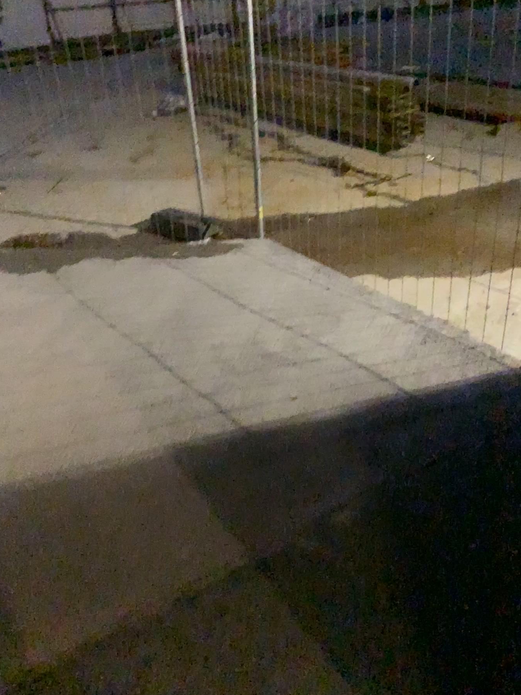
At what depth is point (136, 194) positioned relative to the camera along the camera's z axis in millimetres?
4360

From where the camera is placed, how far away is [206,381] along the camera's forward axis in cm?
268

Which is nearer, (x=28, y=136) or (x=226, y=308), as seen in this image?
(x=226, y=308)

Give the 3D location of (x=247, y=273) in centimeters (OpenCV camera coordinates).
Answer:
(-8, -45, 378)

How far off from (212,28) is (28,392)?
2727 mm

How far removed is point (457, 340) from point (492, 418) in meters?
0.60

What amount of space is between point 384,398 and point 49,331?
1.88 m

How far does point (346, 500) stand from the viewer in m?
1.94

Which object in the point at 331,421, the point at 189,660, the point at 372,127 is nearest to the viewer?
the point at 189,660

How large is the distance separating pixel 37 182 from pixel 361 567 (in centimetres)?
372

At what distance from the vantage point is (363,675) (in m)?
1.43

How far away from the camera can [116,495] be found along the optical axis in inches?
81.7

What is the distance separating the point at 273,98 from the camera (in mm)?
3694

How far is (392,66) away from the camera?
282 centimetres

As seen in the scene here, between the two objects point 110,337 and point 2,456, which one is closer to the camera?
point 2,456

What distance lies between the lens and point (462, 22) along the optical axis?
2.43 metres

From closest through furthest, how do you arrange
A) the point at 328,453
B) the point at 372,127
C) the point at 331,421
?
1. the point at 328,453
2. the point at 331,421
3. the point at 372,127

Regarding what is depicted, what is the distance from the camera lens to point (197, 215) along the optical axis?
4.40 metres

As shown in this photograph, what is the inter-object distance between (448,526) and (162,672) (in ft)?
2.88

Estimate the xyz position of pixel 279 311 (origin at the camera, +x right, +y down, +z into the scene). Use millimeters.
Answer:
(99, -190, 3234)

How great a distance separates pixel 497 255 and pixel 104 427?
2979 mm

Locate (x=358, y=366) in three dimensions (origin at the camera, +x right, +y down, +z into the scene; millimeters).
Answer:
(417, 81, 2652)
